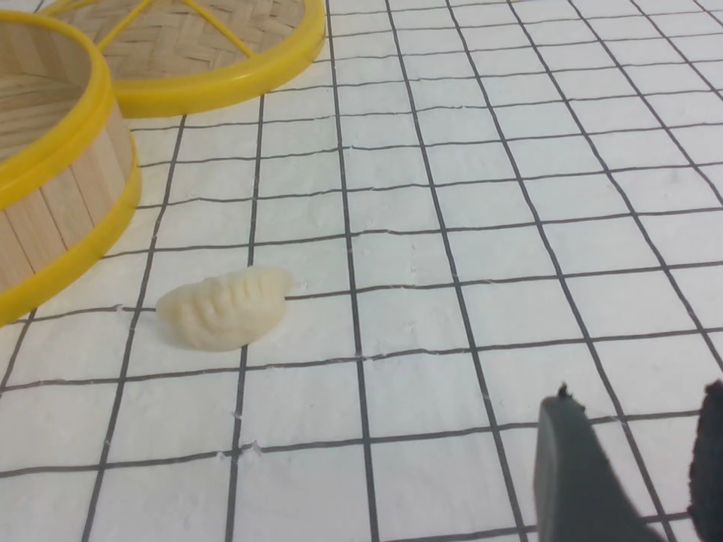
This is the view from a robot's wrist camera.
What is the distance between the spot at (628, 235) and the spot at (407, 412), measured point to point?
(1) 0.146 m
(2) 0.079 m
-> 1
Tell me how far into the scene the spot at (322, 447) sits, measured from the camera.
(1) 0.494 m
(2) 0.246 m
-> 2
What depth would a depth sensor at the camera report for the spot at (226, 181)?
(1) 0.170 m
(2) 0.253 m
(3) 0.375 m
-> 3
Say the depth of the spot at (251, 519).
(1) 0.227 m
(2) 0.104 m
-> 1
